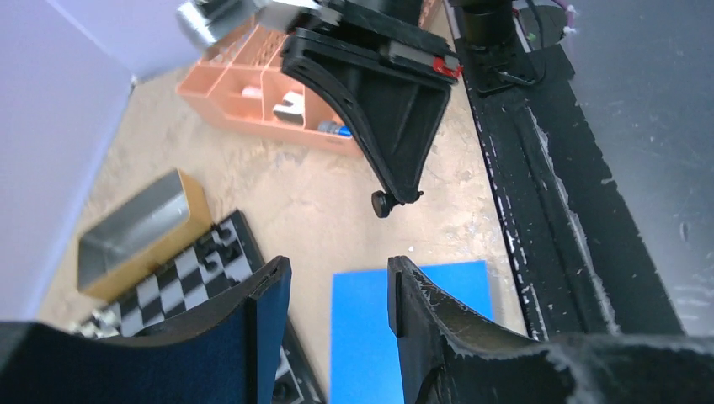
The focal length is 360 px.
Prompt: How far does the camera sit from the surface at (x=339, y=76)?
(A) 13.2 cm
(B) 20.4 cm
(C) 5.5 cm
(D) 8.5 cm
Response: B

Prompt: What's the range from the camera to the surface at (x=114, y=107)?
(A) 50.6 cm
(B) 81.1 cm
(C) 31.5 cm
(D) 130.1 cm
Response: B

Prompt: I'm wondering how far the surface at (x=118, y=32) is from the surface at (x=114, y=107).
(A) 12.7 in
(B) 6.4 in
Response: B

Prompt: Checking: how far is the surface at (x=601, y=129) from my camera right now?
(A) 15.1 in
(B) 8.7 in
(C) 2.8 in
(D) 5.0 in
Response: A

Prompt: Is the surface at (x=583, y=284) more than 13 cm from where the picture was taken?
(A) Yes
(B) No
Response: A

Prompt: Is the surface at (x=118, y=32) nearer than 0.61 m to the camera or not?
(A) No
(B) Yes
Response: A

